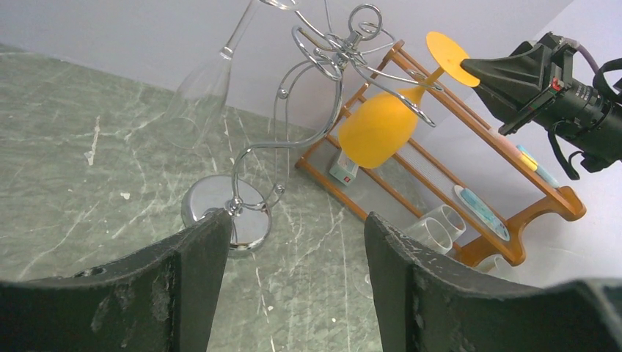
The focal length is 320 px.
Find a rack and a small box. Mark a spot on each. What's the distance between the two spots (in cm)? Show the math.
Rack: pixel (560, 202), depth ≈ 60.1 cm
Small box: pixel (344, 169), depth ≈ 70.9 cm
Gap across the image ≈ 41.1 cm
Depth gap = 70.9 - 60.1 = 10.8 cm
Distance = sqrt(gap across the image^2 + depth gap^2) = sqrt(41.1^2 + 10.8^2) = 42.5 cm
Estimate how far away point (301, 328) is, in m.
0.459
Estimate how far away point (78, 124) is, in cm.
46.9
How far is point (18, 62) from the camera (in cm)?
47.8
